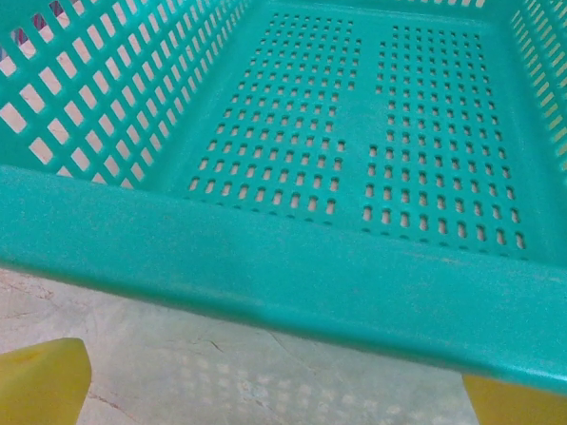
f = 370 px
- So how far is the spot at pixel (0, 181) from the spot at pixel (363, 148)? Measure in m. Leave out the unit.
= 0.177
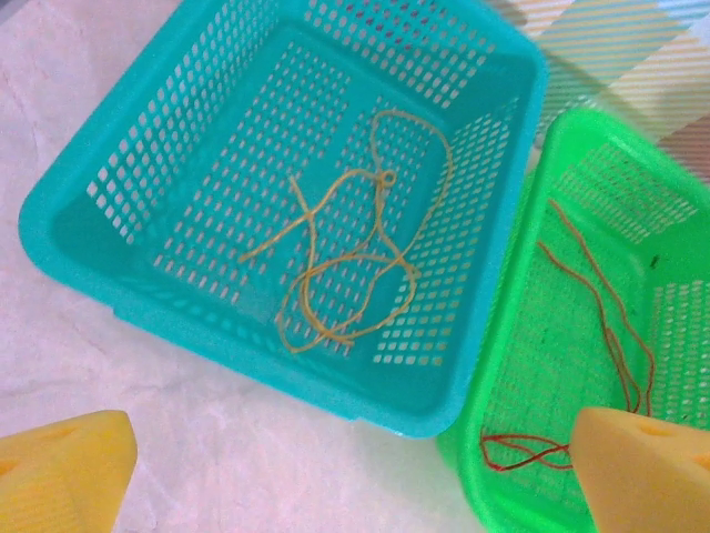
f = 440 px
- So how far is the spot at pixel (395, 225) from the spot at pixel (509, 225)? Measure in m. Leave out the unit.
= 0.115
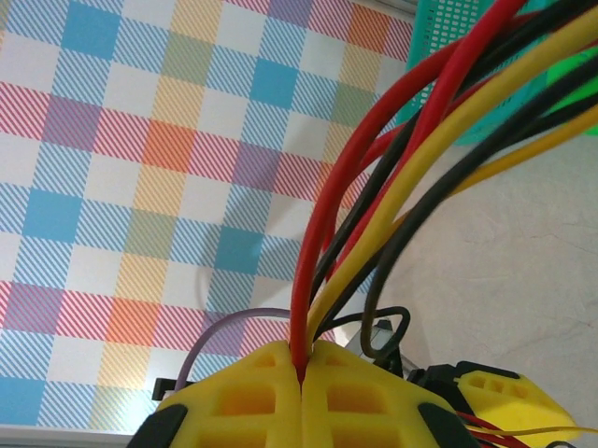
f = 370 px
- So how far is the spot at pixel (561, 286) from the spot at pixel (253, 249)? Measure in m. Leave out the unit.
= 0.519
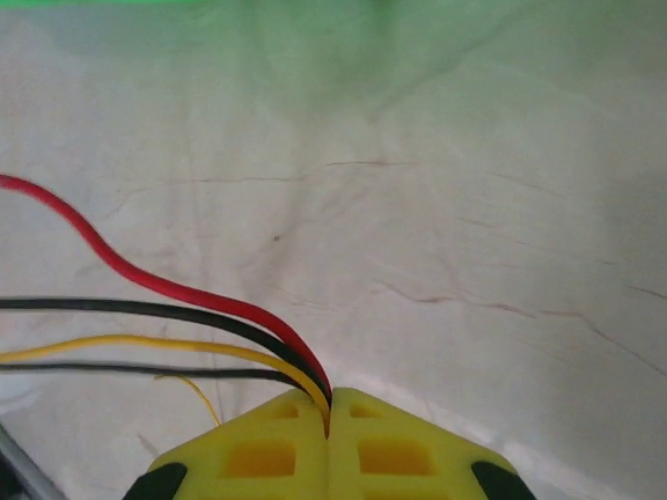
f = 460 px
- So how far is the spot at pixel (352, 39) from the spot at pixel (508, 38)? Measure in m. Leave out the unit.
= 0.059
